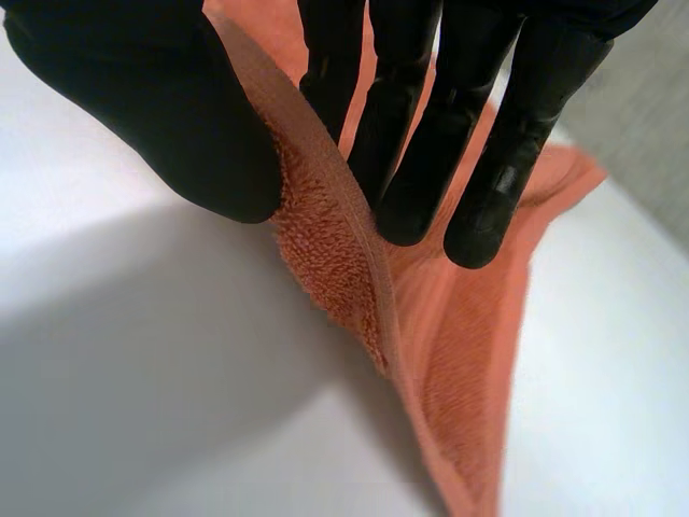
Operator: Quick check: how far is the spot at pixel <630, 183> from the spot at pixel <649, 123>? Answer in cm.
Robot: Best guess: 8.0 cm.
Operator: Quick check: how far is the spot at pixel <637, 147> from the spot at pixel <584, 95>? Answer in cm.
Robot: Best guess: 10.0 cm.
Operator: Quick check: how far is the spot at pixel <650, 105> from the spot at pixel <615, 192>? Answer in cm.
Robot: Best guess: 11.5 cm.
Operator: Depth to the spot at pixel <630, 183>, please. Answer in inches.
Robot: Looks like 22.8 in.
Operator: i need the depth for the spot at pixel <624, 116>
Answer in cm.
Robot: Roughly 56.1 cm from the viewpoint.
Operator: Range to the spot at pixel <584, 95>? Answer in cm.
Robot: Estimated at 58.0 cm.
